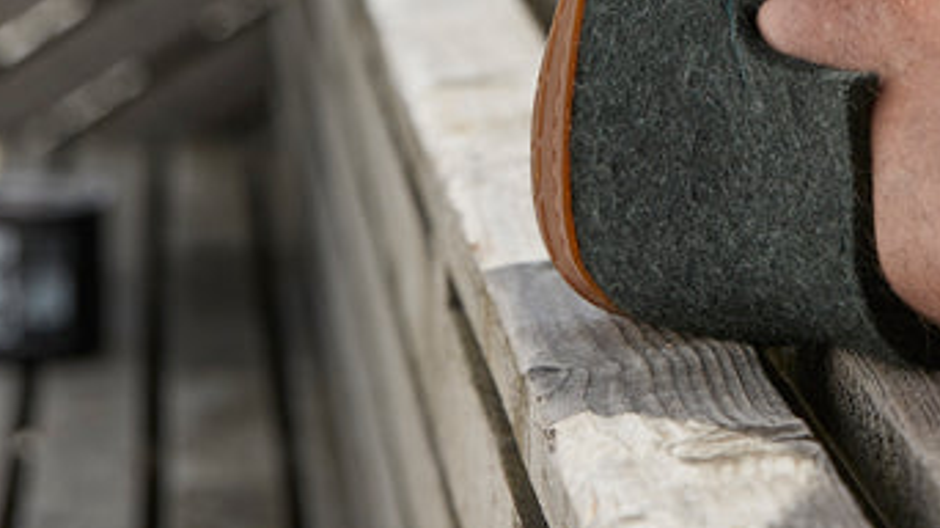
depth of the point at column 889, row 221 1.059 metres
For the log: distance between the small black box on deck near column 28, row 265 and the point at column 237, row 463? 0.185 metres
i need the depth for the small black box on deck 1.940 metres
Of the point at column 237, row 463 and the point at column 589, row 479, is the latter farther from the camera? nope
